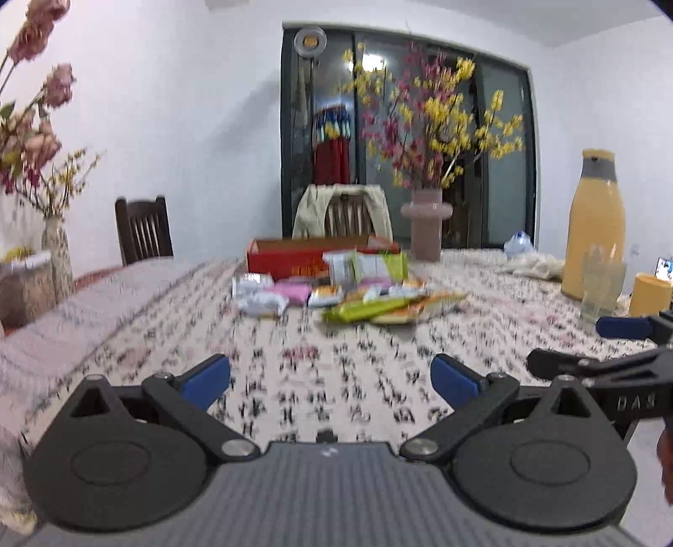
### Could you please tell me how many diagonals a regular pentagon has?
A regular pentagon has five diagonals.

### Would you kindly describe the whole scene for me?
A black gripper faces a table covered with a patterned cloth, where a pile of colourful packets lies in front of an open box. Vases of flowers, a tall bottle and a clear glass also stand around the table. Behind it are wooden chairs, white walls and a dark-framed glass door or window.

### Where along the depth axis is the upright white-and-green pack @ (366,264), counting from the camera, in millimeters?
~562 millimeters

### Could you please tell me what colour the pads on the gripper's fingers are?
The pads on the gripper's fingers are dark blue.

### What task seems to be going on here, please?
It looks like the packets piled on the table are being sorted or packed, perhaps into the box behind them.

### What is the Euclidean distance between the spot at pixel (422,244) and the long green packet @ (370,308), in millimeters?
~474 millimeters

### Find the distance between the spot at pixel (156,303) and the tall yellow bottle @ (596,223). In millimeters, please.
~847 millimeters

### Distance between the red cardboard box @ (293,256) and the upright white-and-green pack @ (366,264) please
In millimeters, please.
~152 millimeters

